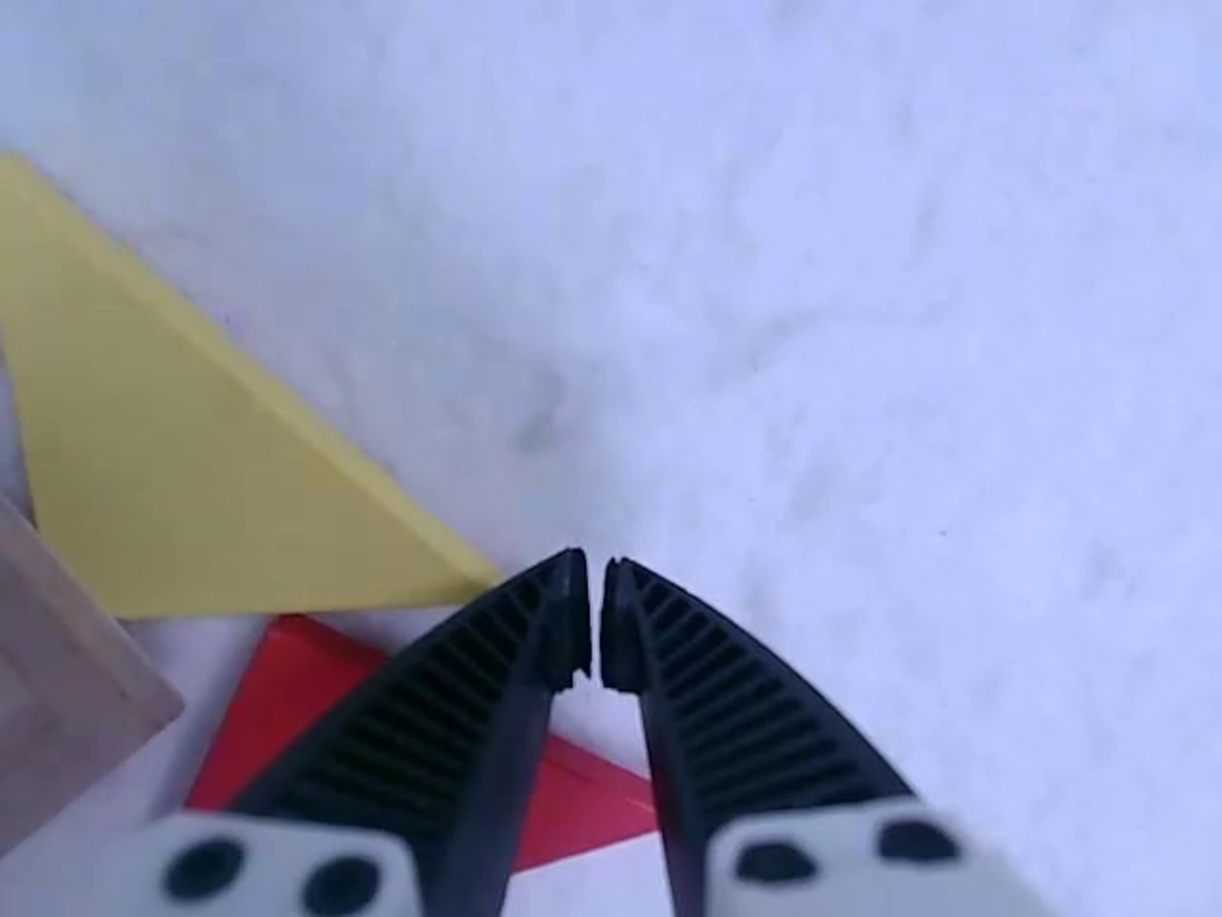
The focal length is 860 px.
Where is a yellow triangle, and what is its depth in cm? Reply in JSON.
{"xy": [172, 461], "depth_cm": 12.6}
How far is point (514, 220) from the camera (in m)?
0.129
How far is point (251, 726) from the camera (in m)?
0.136
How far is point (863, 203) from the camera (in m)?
0.129
